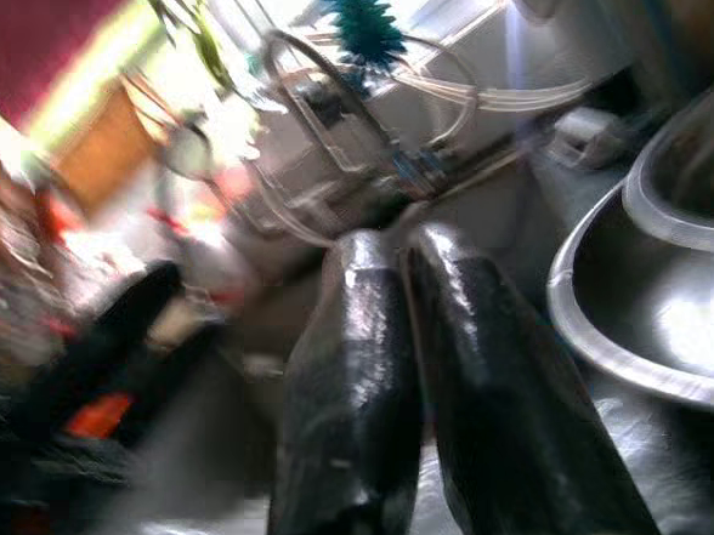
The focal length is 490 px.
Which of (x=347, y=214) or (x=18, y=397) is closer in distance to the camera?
(x=18, y=397)

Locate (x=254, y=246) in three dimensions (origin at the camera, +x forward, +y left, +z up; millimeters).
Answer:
(703, 150, 30)

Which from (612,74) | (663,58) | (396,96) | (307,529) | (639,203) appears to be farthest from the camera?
(396,96)

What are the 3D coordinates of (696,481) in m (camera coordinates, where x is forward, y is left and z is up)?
(0.123, -0.086, -0.054)

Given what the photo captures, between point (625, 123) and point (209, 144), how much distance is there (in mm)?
524

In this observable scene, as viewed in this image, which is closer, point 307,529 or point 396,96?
point 307,529

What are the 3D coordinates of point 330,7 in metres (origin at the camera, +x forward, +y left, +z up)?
(0.383, 0.021, 0.208)

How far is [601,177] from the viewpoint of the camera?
0.302 m

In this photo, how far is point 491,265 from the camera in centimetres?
7.6

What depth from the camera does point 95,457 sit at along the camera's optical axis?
0.623 ft

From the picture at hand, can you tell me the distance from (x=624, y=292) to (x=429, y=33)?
426 mm

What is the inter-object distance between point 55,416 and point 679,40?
1.155ft

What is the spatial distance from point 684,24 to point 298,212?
434 mm

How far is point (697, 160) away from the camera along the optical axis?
183 mm

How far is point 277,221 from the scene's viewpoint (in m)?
0.605

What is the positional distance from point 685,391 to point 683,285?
66 millimetres

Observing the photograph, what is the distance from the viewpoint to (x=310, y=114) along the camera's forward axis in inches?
22.43

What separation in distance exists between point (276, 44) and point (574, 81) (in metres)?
0.309

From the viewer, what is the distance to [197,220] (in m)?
0.711

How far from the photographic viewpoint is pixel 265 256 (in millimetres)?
703

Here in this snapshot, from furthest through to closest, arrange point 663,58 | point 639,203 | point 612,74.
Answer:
point 612,74 > point 663,58 > point 639,203

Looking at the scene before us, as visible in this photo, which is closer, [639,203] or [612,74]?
[639,203]

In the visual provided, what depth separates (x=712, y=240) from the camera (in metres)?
0.146
